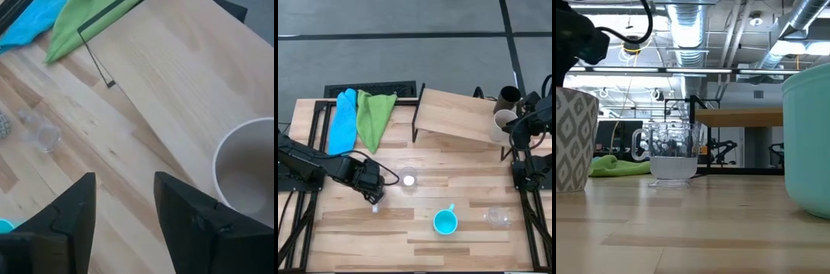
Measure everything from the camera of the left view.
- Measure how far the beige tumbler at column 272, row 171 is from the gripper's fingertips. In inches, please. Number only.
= 8.0
